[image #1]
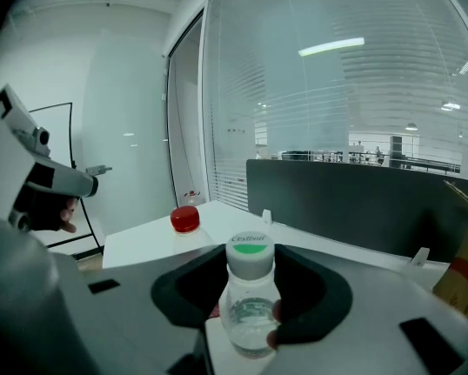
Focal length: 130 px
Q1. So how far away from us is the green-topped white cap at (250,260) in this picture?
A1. 8.2 cm

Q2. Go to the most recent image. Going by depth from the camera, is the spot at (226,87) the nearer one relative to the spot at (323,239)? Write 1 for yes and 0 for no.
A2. 0

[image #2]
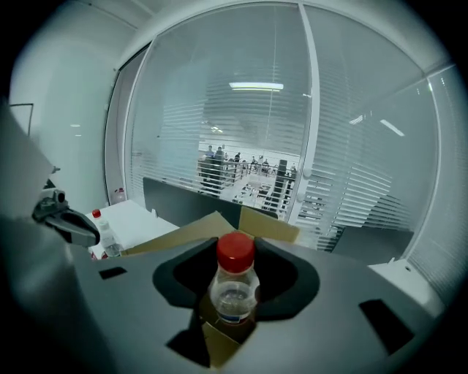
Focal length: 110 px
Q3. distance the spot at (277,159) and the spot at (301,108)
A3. 23.4 cm

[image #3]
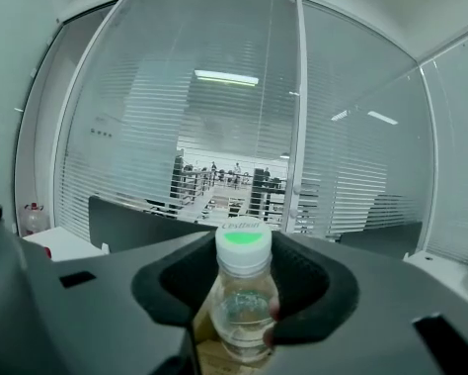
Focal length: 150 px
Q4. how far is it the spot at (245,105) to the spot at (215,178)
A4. 32.7 cm

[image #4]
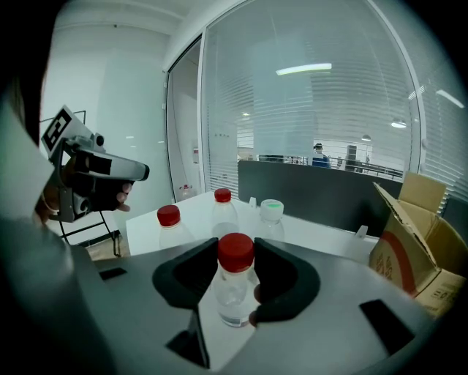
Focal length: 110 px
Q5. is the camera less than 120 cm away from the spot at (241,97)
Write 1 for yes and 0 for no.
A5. 1

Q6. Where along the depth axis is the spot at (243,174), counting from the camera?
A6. 60.1 cm

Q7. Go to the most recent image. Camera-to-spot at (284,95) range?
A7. 42.6 cm

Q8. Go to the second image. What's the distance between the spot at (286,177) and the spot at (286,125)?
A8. 21.1 cm

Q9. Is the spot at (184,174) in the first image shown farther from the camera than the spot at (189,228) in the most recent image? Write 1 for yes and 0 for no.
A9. 1

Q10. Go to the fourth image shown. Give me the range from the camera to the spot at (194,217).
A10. 50.2 cm

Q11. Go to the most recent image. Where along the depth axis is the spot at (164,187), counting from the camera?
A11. 146.5 cm

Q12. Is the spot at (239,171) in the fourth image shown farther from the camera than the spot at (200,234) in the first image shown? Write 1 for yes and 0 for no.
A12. 1

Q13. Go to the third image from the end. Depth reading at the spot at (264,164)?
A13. 44.9 cm

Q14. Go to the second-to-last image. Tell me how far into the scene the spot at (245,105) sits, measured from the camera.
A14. 54.9 cm

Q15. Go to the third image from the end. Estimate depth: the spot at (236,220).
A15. 46.3 cm

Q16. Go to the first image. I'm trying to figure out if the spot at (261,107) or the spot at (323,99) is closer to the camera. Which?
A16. the spot at (323,99)

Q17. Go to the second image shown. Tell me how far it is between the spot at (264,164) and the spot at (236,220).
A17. 27.0 cm

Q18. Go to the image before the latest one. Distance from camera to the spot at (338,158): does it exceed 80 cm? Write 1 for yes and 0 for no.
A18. 0

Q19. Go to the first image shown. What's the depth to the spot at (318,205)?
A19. 35.1 cm

